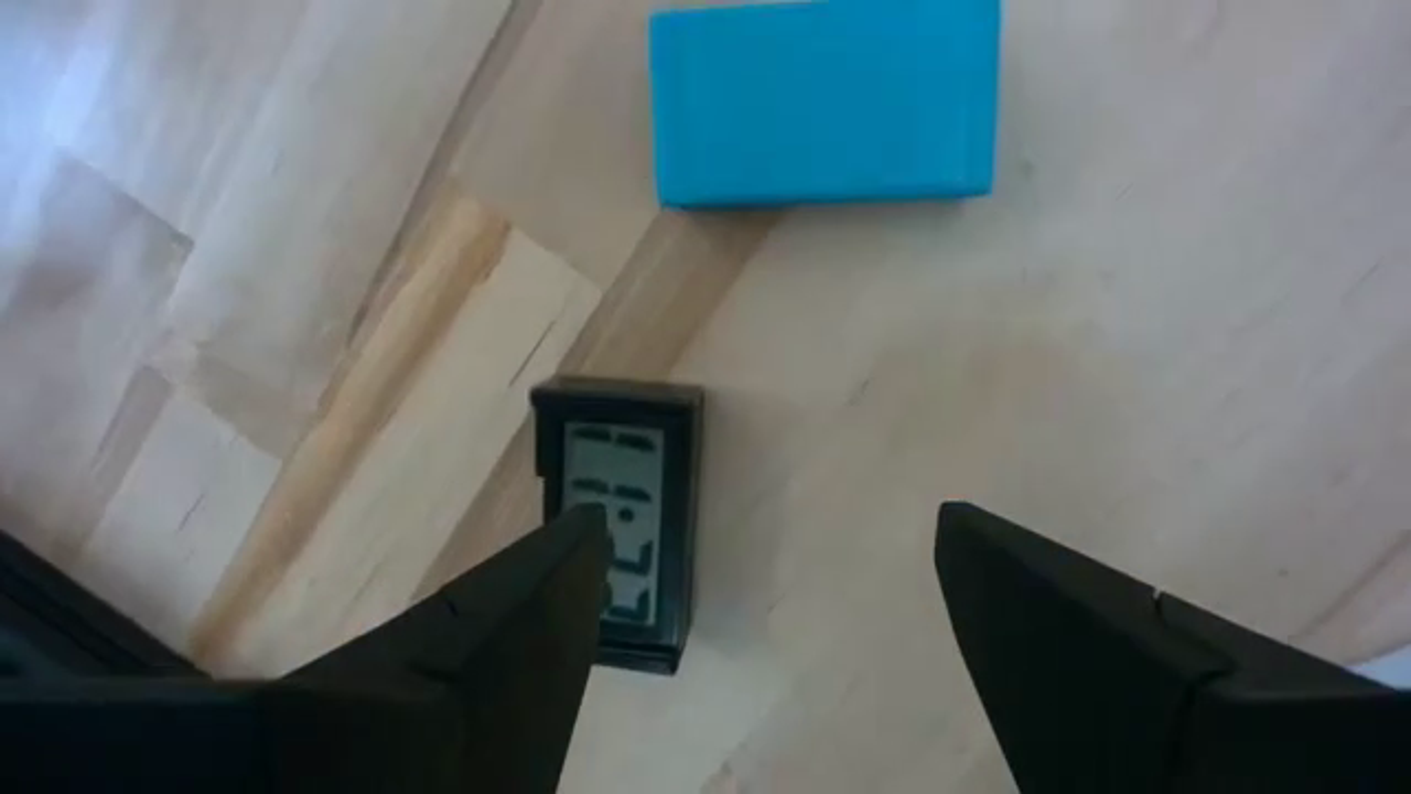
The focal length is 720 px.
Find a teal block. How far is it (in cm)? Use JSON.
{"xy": [823, 100], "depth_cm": 12.1}
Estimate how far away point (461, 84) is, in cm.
14.4
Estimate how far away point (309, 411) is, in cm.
16.6
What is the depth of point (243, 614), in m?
0.18
